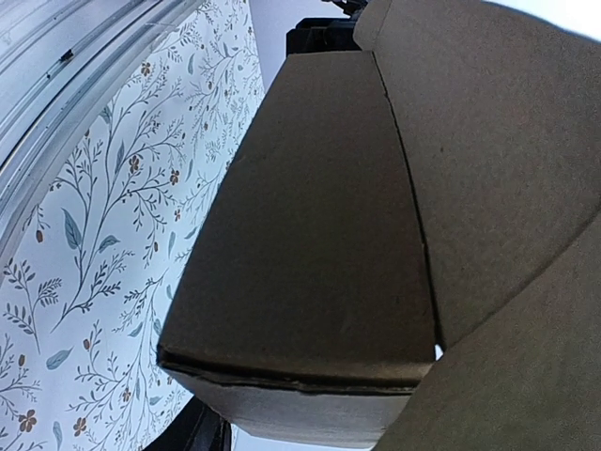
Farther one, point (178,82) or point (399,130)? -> point (178,82)
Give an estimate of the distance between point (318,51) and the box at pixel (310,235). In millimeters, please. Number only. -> 214
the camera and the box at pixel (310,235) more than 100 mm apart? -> No
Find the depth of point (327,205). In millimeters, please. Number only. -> 72
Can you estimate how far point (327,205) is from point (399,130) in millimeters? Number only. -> 38
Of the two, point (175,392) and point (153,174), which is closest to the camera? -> point (153,174)
